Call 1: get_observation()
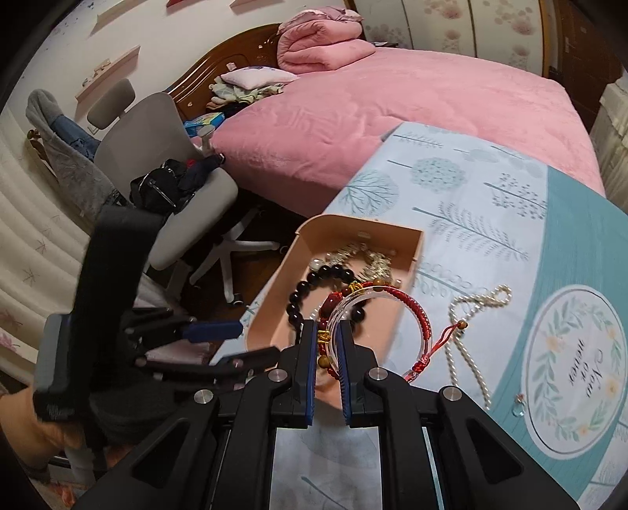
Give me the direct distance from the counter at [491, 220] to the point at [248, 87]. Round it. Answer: Roughly 152 cm.
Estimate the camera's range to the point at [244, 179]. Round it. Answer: Roughly 97 cm.
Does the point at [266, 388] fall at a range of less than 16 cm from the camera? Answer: Yes.
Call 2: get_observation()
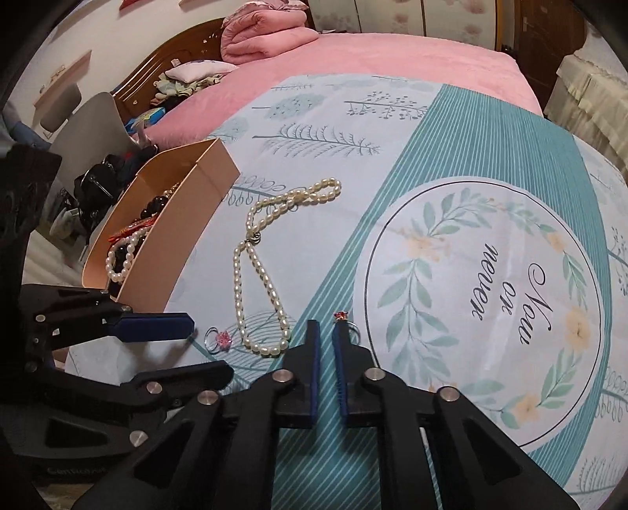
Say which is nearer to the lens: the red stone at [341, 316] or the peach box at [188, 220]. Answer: The red stone.
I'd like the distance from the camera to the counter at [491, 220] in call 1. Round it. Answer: Roughly 25 cm.
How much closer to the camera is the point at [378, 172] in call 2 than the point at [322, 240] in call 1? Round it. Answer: 10 cm.
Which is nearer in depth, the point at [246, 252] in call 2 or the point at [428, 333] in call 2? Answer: The point at [428, 333] in call 2.
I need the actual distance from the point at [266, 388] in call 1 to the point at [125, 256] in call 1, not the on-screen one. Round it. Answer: Roughly 7 cm.
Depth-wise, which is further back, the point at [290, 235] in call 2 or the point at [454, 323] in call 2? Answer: The point at [290, 235] in call 2.
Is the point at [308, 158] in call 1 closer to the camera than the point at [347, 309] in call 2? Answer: No.
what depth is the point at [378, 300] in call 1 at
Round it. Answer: Roughly 25 cm.
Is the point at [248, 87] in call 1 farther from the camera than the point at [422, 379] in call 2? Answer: Yes.
